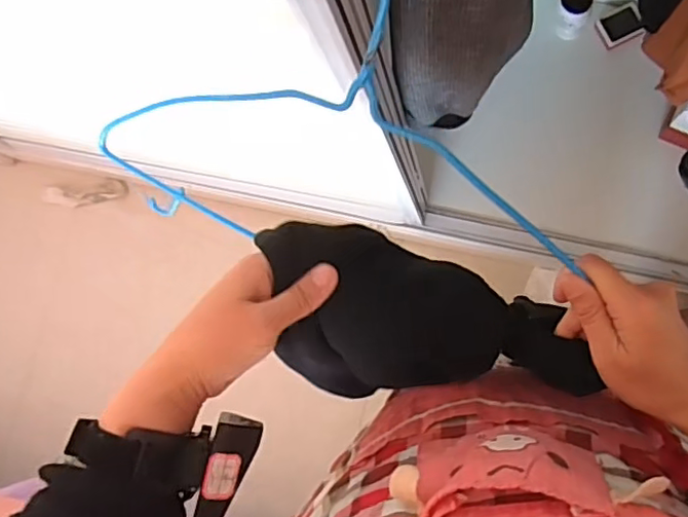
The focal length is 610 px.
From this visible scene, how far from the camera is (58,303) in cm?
160.2

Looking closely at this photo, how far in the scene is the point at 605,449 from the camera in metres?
0.403

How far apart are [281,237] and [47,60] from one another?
1253mm

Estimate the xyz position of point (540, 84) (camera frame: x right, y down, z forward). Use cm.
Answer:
(47.5, -40.9, 139.4)

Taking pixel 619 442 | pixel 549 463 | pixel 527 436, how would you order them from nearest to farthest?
pixel 549 463 → pixel 527 436 → pixel 619 442

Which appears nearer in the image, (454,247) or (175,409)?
(175,409)

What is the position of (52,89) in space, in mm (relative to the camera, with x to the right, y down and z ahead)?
(-617, -367, 1480)

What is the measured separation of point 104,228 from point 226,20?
1.906ft

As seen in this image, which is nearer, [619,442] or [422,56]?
[619,442]

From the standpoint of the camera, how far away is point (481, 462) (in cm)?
33.7

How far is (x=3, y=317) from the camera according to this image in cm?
161.5

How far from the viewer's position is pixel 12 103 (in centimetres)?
143.8

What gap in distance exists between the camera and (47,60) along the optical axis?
144.3 cm

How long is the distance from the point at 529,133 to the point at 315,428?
2.919ft

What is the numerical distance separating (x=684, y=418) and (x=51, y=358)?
1.523m

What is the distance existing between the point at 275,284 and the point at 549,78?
3.926 feet

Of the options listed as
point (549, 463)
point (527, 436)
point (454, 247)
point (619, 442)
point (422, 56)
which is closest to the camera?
point (549, 463)

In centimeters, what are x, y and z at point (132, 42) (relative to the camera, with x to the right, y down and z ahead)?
(-46.0, -49.0, 151.2)

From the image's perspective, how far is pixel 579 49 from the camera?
4.270ft

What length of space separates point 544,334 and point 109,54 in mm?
1376

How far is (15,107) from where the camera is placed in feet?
4.759

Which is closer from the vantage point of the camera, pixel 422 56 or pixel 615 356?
pixel 615 356

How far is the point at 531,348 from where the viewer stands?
0.426m
